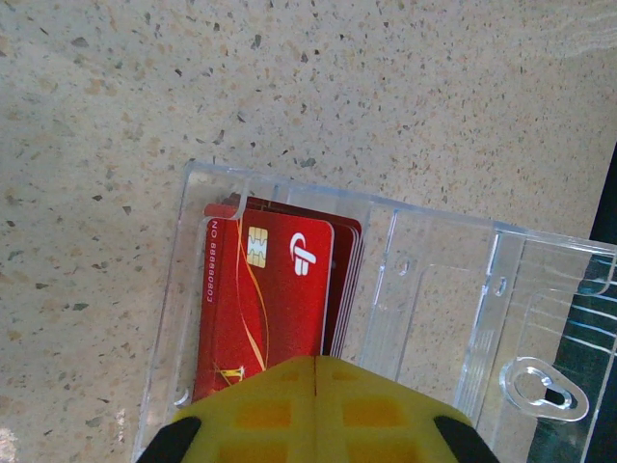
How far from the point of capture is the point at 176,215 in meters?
0.12

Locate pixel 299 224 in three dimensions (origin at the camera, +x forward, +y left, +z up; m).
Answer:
(0.095, 0.003, 0.003)

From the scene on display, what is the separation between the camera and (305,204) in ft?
0.49

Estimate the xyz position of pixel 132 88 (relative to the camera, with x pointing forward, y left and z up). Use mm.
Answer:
(107, 50, 42)

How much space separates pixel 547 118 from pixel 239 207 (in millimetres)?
273

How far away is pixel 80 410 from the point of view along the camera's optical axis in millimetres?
115

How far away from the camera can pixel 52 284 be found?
0.340ft

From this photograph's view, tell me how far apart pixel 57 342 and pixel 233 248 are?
0.186 feet

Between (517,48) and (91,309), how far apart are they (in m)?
0.27

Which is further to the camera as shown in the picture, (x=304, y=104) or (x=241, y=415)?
(x=304, y=104)

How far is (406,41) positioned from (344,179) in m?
0.07

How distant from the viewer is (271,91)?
134 mm

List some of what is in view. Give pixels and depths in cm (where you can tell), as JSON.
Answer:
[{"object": "clear case", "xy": [434, 289]}, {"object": "red cards", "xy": [270, 289], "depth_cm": 10.4}]

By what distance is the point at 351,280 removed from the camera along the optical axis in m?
0.09

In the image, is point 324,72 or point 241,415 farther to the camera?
point 324,72

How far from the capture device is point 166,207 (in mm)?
119

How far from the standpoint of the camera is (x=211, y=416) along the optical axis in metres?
0.06

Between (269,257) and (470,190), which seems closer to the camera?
(269,257)
